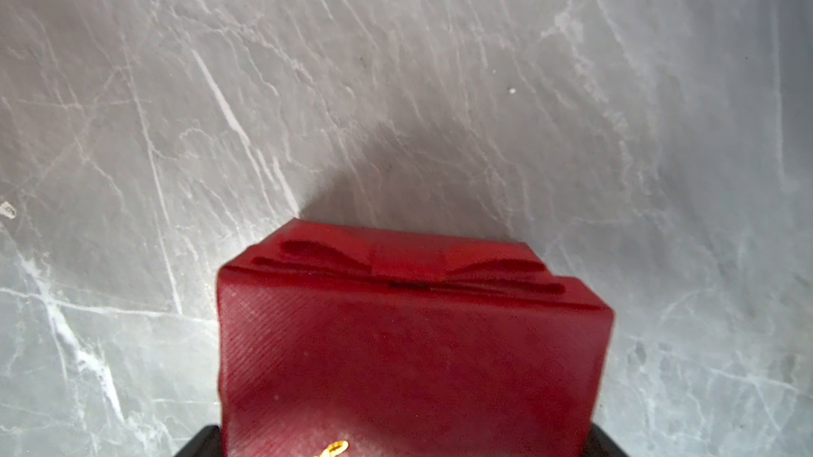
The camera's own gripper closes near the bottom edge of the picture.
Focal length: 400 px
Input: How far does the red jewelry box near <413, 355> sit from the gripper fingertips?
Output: I'd put it at 2.6cm.
